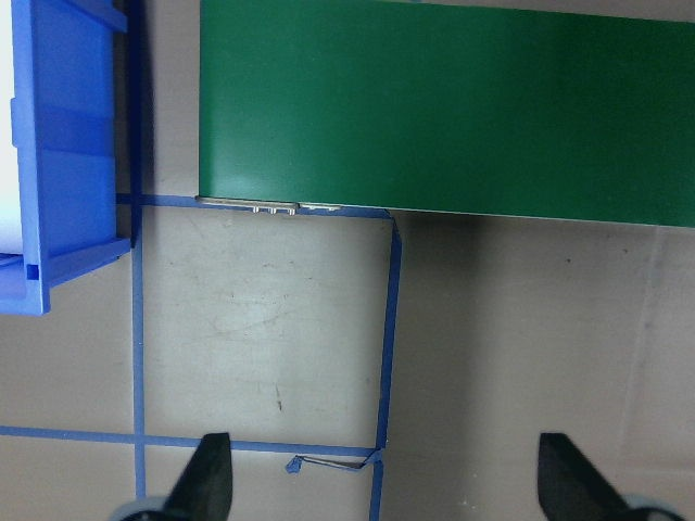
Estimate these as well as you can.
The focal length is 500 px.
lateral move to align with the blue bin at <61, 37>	Left: 21.5 cm.
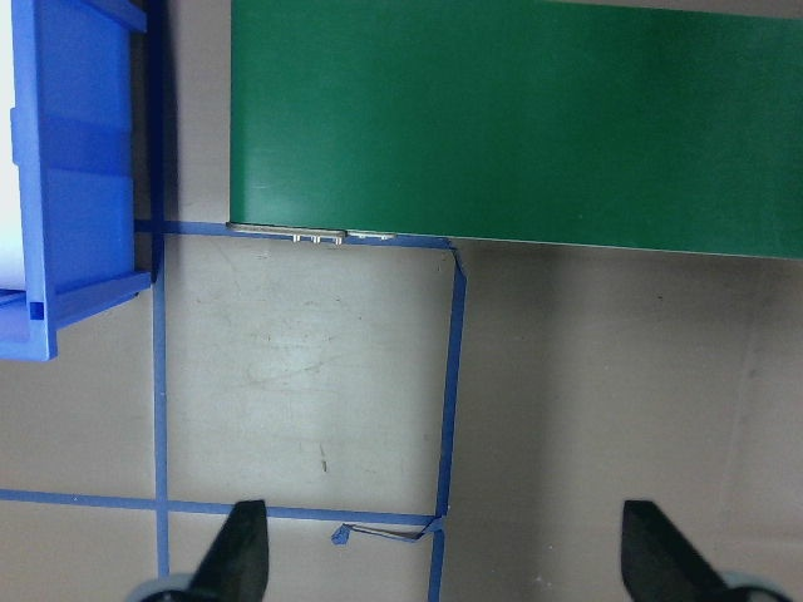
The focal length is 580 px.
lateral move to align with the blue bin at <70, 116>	Left: 21.8 cm.
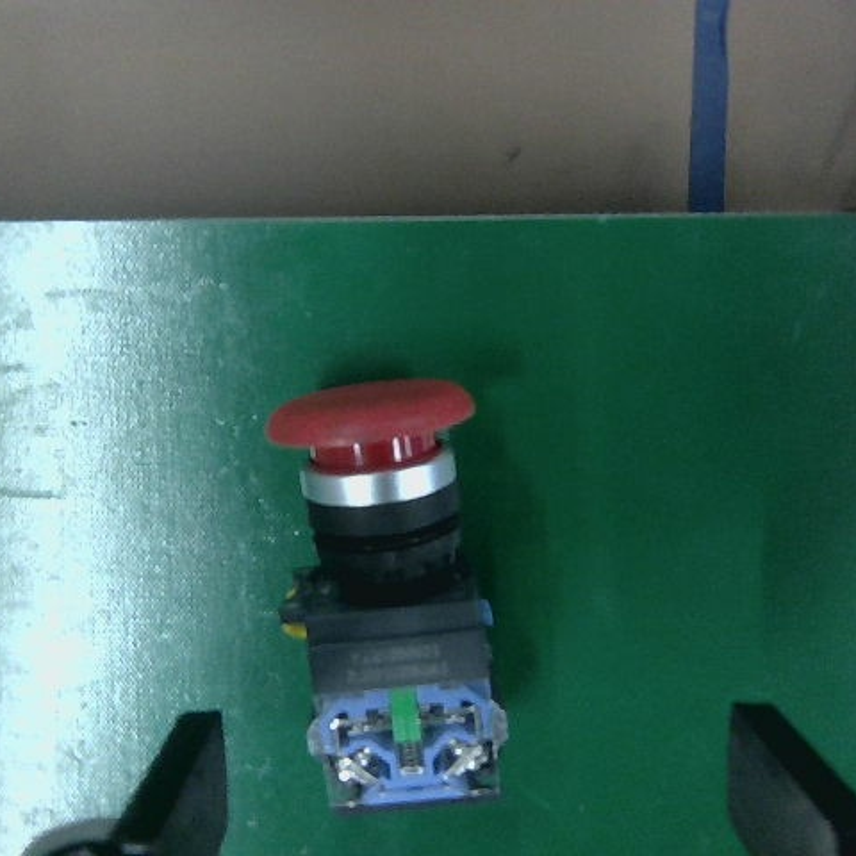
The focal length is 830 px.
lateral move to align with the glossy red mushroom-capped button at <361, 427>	Left: 2.1 cm.
